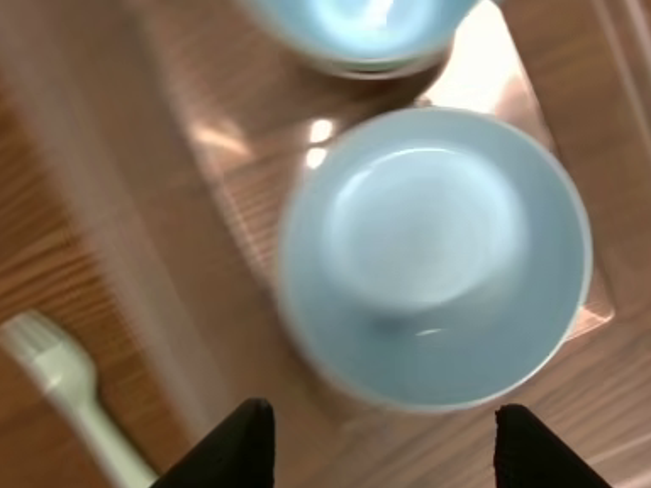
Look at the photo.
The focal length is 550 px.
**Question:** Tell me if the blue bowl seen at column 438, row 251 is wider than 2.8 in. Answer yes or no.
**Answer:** Yes

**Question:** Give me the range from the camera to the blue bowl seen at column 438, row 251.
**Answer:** Around 0.252 m

